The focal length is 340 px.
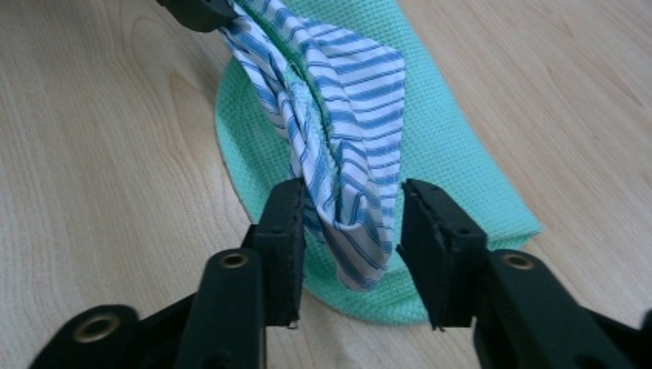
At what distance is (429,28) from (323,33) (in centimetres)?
9.6

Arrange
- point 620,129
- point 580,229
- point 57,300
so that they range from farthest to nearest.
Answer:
1. point 620,129
2. point 580,229
3. point 57,300

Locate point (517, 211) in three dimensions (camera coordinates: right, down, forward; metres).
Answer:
(0.090, 0.013, 0.157)

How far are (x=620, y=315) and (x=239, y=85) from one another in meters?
0.223

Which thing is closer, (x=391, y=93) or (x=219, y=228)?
(x=219, y=228)

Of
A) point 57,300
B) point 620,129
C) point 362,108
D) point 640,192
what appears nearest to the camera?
point 57,300

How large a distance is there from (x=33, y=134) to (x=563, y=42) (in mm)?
336

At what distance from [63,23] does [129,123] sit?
0.231ft

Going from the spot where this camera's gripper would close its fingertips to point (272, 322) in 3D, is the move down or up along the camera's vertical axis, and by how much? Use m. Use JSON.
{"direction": "down", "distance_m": 0.024}

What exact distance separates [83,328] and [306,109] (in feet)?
0.272

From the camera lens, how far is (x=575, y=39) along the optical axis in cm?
25.5

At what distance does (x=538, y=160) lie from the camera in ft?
0.644

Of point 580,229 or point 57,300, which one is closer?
point 57,300

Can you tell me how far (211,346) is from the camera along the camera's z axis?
0.048 m

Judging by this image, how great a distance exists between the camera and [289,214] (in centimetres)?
7.8

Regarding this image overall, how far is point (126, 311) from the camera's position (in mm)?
58

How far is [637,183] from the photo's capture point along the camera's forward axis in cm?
20.5

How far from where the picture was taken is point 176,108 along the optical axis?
0.163 metres

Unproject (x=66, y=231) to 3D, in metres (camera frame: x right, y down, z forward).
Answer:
(-0.102, 0.019, 0.131)

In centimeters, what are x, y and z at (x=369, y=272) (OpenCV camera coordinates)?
(1.3, 2.6, 9.9)

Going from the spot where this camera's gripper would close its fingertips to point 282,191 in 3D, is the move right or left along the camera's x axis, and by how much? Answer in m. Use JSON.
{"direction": "left", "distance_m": 0.020}

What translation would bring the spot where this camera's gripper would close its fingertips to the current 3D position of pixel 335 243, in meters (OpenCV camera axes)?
(-0.006, 0.011, -0.016)

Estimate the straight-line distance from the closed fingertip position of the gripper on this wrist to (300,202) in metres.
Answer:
0.029

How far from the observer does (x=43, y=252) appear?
0.126 meters

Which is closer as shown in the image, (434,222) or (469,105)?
(434,222)

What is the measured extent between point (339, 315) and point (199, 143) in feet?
0.329

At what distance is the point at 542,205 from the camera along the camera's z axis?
18.3 centimetres
